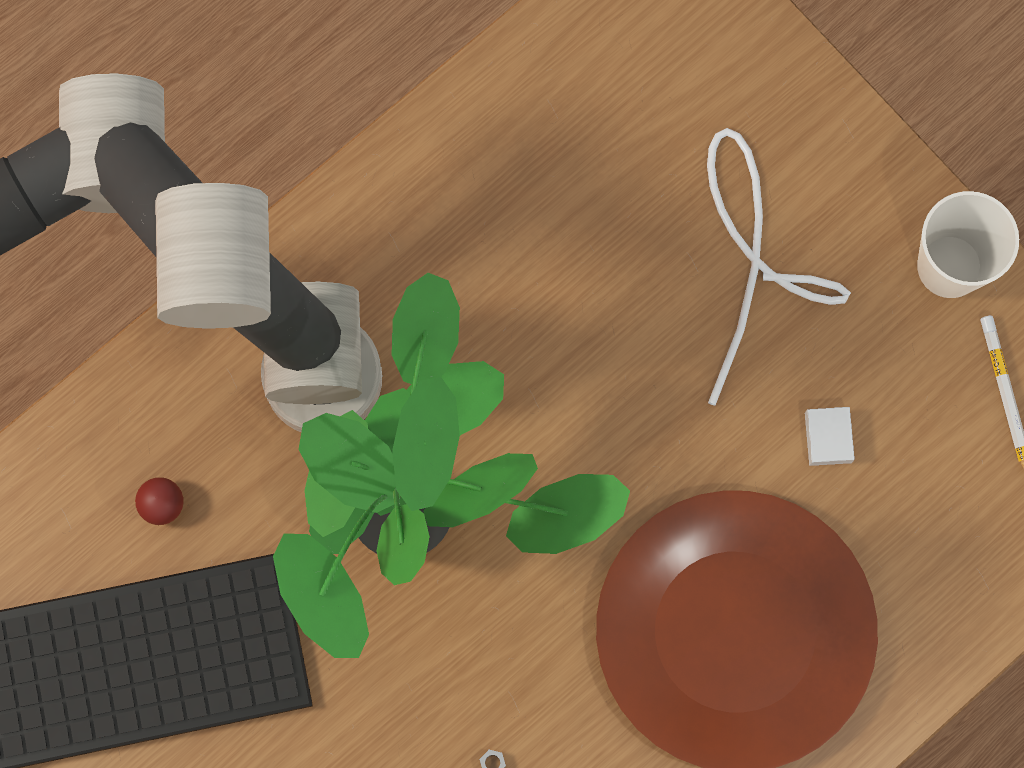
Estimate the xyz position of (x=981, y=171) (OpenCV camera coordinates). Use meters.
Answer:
(0.565, -0.256, 3.025)

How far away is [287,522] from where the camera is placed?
2108 millimetres

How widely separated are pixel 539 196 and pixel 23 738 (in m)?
0.629

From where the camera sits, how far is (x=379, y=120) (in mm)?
2178

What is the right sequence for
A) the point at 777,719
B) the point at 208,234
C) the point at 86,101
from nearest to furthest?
the point at 208,234 → the point at 86,101 → the point at 777,719

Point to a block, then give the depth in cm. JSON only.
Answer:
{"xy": [829, 436], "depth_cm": 210.8}

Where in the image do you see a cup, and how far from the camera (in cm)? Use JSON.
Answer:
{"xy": [966, 244], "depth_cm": 215.7}

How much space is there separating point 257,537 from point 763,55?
60.6 centimetres

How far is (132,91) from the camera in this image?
1809 millimetres

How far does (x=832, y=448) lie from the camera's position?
2106 mm

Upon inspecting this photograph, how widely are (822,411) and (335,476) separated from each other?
0.469 metres

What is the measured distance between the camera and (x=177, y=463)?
6.945 feet

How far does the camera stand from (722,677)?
81.95 inches

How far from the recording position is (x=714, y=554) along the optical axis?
2.102 metres

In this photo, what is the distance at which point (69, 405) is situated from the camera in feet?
6.974

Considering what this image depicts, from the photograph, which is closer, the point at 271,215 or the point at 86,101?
the point at 86,101

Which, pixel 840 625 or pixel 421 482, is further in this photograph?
pixel 840 625

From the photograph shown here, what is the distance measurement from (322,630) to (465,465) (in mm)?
401

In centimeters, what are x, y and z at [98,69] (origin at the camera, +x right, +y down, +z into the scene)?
(-50.0, -38.0, 303.9)
